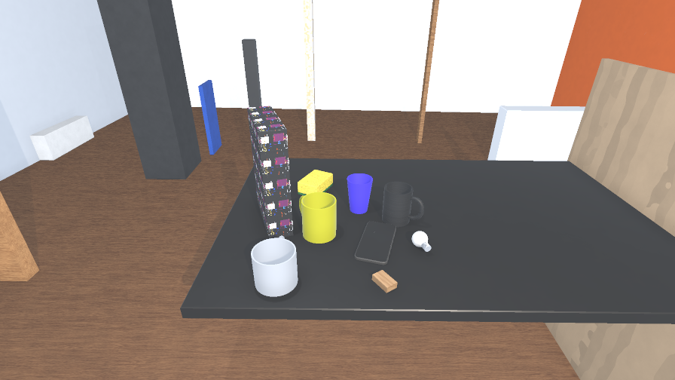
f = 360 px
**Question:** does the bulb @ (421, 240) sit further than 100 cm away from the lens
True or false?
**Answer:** false

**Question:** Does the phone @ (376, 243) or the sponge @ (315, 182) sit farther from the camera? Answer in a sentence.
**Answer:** The sponge lies farther out.

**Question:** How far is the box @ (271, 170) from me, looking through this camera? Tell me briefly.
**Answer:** Around 77.9 cm.

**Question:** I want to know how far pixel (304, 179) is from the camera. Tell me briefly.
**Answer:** 105.5 cm.

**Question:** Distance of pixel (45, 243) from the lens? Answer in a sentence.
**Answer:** That's 186.3 cm.

